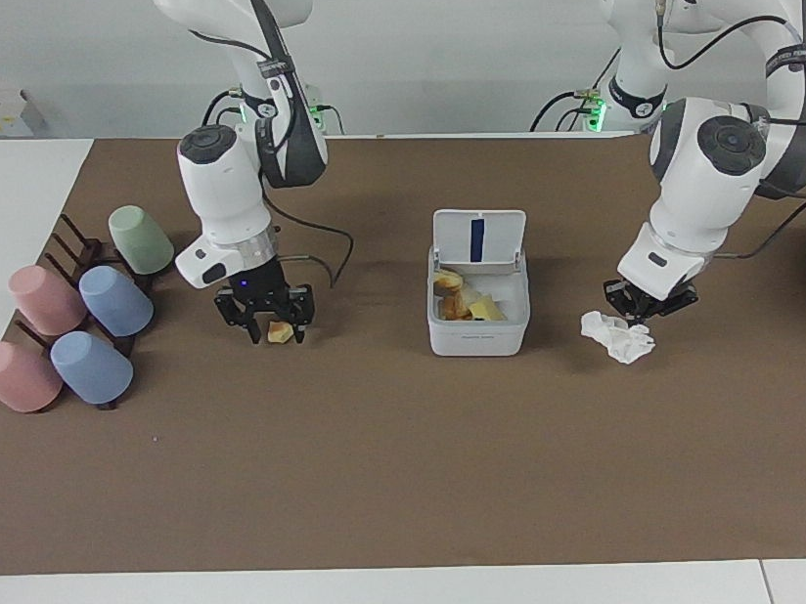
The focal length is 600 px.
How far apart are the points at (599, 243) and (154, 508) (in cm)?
81.1
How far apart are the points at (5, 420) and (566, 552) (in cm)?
82.2
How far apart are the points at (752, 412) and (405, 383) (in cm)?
52.7
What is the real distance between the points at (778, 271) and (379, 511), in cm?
78.2
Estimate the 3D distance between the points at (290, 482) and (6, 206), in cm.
77.6
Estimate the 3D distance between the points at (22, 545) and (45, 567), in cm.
4.5
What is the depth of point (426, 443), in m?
0.874
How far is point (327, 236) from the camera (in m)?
1.089
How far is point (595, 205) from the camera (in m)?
1.141
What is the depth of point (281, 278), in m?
0.864
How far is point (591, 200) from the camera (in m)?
1.149
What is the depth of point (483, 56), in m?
1.850
